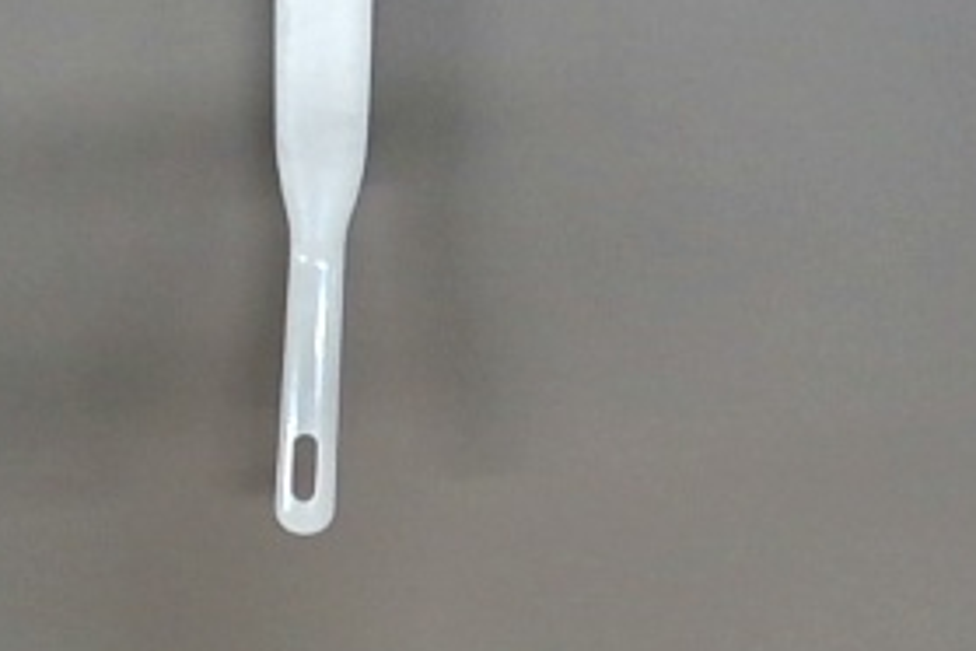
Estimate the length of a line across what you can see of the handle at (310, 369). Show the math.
True size ~ 12.5 cm
Endpoints: (302, 533), (316, 254)
Size in pixels = sqrt((316 - 302)**2 + (533 - 254)**2) = 279 px
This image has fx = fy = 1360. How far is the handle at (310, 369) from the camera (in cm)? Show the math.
Depth = focal length * true size / size in pixels = 1360 * 12.5 / 279 = 60.9 cm
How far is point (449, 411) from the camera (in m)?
0.64
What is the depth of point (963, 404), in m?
0.63
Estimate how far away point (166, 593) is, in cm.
67.5
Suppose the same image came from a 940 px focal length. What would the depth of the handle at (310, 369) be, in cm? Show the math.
Depth = focal length * true size / size in pixels = 940 * 12.5 / 279 = 42.1 cm
